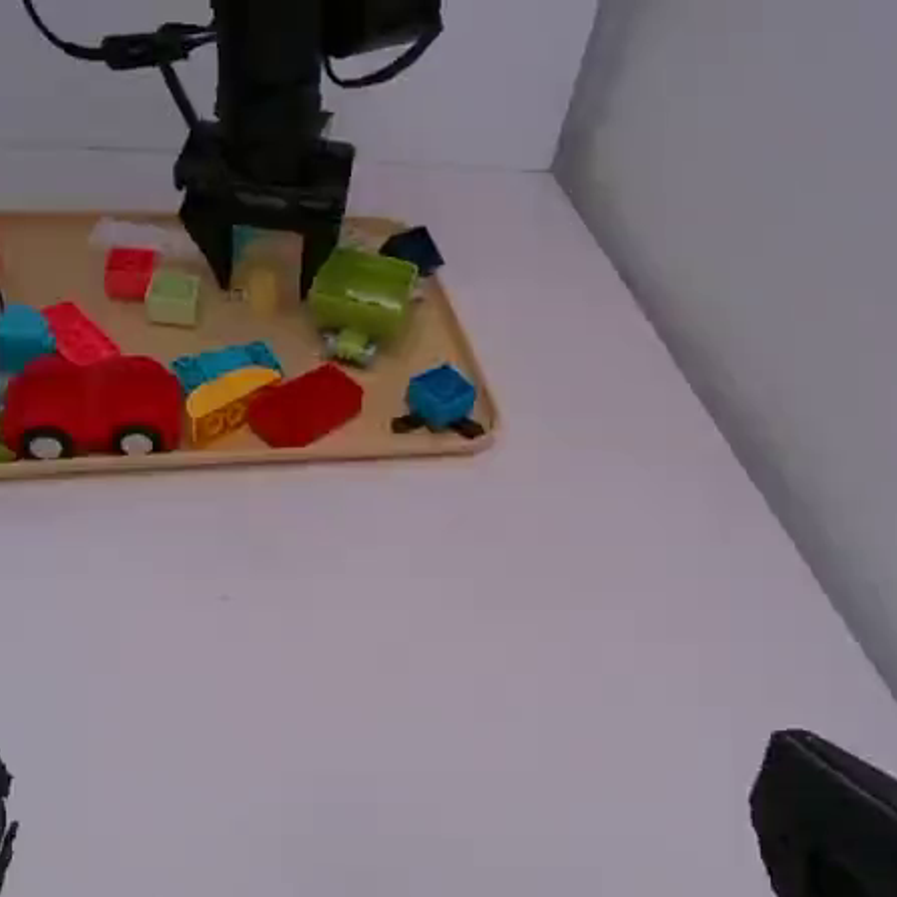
Is the gripper to the left of the yellow block at <219, 402> in the image? Answer: no
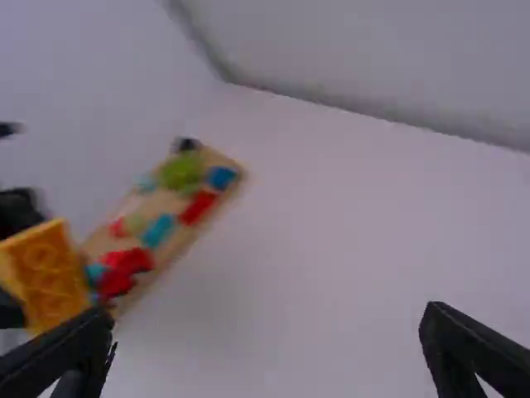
Is the gripper to the left of the yellow block at <45, 265> in the image? Answer: no
